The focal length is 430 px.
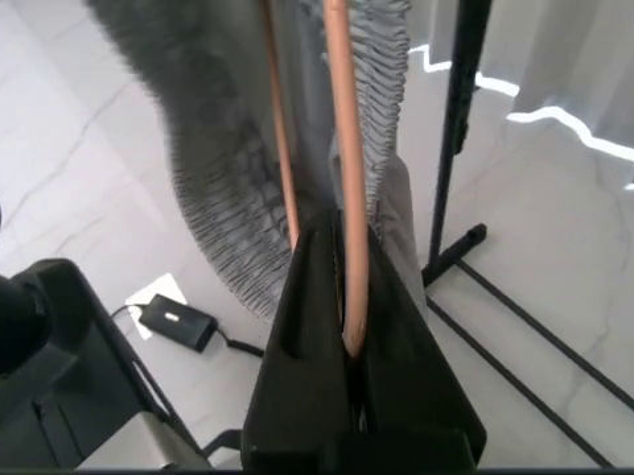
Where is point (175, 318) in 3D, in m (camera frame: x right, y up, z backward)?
(-0.381, -0.217, -1.128)

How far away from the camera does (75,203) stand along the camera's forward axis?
148.1cm

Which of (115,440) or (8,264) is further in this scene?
(8,264)

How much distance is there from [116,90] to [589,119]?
1.73 metres

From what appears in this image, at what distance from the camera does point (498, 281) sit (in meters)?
1.14

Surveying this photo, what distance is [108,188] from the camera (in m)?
1.49

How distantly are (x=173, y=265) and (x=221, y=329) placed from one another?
0.895 ft

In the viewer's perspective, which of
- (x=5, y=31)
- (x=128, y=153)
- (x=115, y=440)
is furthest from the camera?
(x=5, y=31)

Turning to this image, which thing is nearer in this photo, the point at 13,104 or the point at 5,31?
the point at 13,104

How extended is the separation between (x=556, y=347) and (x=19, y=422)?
41.61 inches

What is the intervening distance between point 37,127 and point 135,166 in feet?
2.03

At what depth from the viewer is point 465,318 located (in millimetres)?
1092

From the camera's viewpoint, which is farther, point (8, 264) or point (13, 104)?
point (13, 104)

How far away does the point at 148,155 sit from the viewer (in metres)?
1.54

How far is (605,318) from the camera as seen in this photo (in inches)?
41.00

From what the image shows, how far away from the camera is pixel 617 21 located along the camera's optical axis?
1073mm

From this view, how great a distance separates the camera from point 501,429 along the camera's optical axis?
0.95 meters

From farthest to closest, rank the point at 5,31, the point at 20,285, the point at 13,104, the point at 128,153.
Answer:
the point at 5,31 → the point at 13,104 → the point at 128,153 → the point at 20,285

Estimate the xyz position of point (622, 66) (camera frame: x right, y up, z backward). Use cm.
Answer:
(78.6, 44.1, -112.6)

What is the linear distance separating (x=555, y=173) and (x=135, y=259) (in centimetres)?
128.9

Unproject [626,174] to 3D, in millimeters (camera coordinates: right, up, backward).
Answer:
(866, 176, -1226)

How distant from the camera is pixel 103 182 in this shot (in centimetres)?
150.7

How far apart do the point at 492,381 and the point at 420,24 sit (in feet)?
4.06
